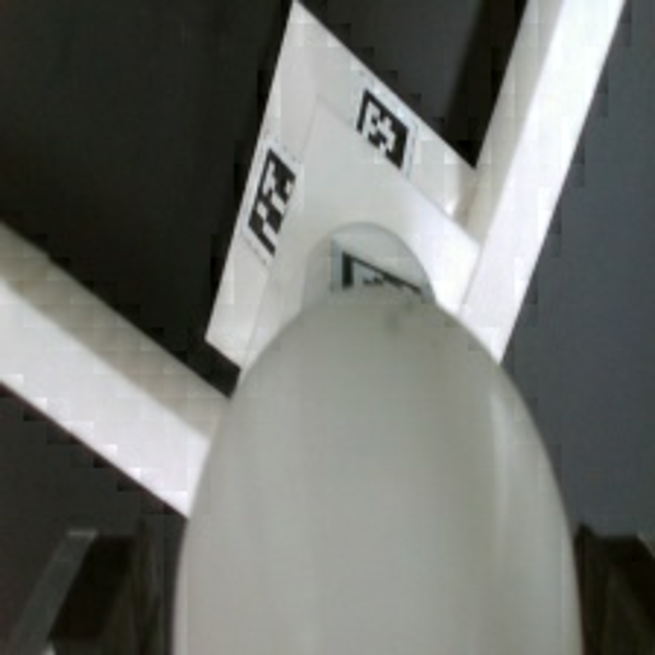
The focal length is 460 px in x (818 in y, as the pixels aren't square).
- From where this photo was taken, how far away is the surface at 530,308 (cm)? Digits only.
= 21.3
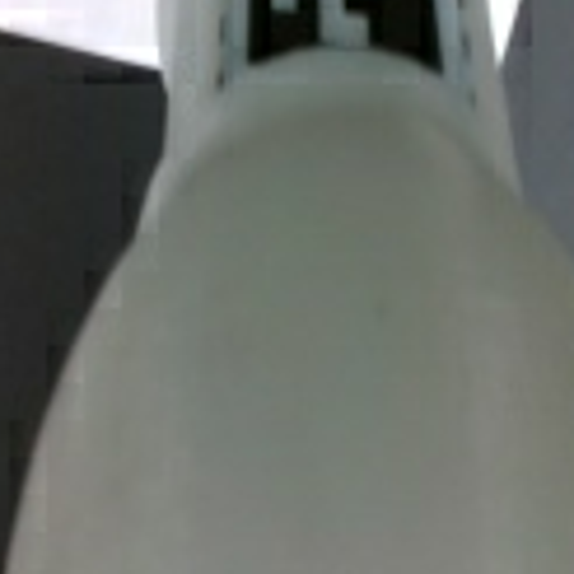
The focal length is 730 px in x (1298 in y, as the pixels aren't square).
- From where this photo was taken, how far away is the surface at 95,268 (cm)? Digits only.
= 28.2
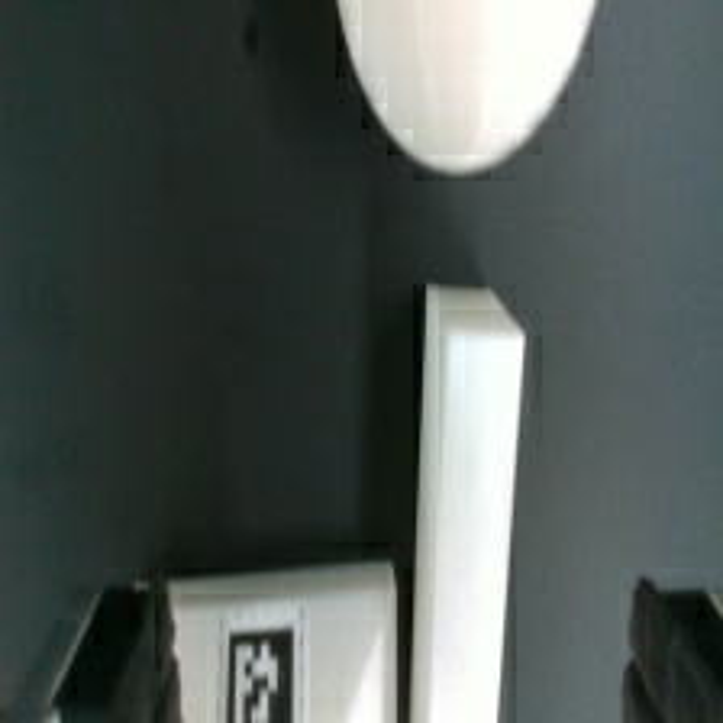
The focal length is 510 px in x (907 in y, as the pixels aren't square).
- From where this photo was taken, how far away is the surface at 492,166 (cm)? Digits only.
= 15.5
